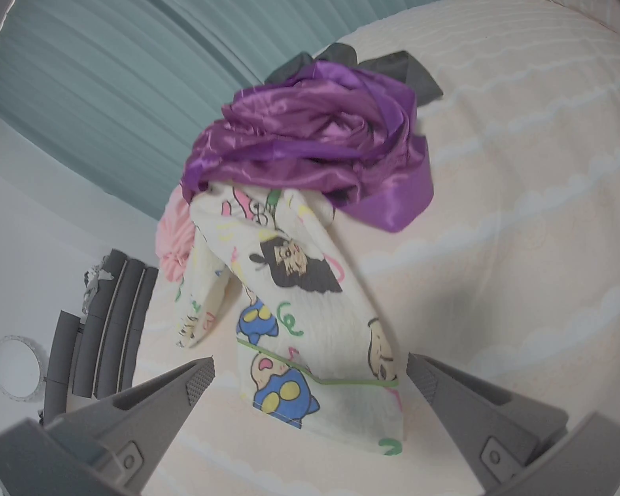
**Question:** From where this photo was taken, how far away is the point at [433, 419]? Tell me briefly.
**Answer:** Roughly 0.069 meters.

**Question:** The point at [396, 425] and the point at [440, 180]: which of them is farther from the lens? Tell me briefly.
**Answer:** The more distant is the point at [440, 180].

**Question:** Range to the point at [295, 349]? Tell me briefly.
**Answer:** Roughly 0.124 meters from the viewpoint.

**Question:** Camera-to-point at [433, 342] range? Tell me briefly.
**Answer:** That's 0.088 meters.

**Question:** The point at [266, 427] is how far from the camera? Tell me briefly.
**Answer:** Depth: 0.112 meters.

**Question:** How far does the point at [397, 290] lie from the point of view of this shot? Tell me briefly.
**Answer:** 0.112 meters from the camera.

